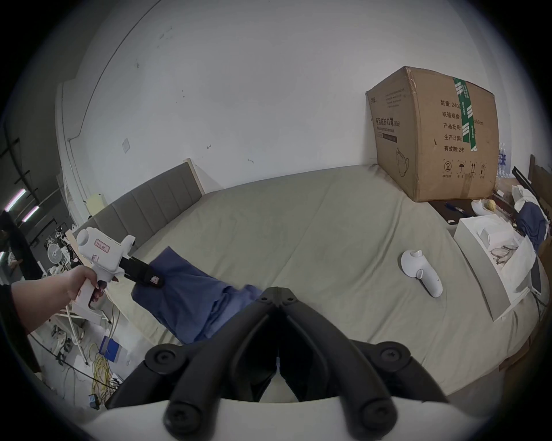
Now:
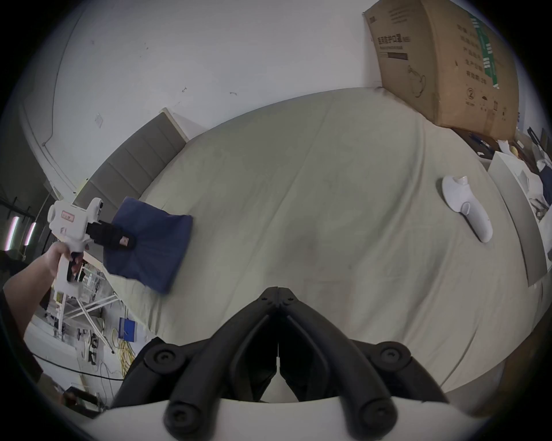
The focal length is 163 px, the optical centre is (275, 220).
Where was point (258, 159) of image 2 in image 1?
[267, 231]
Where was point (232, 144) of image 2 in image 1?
[246, 211]
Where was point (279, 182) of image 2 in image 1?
[281, 254]
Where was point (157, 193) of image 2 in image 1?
[174, 238]
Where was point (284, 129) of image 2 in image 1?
[289, 206]
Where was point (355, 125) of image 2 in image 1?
[345, 208]
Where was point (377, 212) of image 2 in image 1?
[346, 281]
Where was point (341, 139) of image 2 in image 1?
[331, 222]
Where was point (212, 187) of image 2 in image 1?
[228, 248]
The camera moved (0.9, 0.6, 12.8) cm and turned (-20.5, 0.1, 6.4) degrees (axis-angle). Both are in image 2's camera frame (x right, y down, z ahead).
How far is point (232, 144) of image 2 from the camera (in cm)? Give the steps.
In image 1: (246, 211)
Lens distortion: too large to triangulate
Depth by eye ≈ 58.6 cm
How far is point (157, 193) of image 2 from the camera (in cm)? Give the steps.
In image 1: (174, 238)
Lens distortion: too large to triangulate
Depth by eye ≈ 65.4 cm
